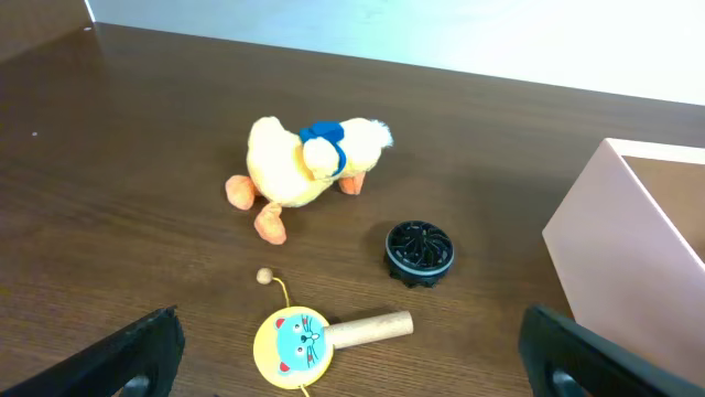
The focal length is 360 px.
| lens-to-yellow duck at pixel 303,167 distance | 281 mm |
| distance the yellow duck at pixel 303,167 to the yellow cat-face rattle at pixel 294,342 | 129 mm |
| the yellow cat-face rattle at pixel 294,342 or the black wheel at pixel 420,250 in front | The yellow cat-face rattle |
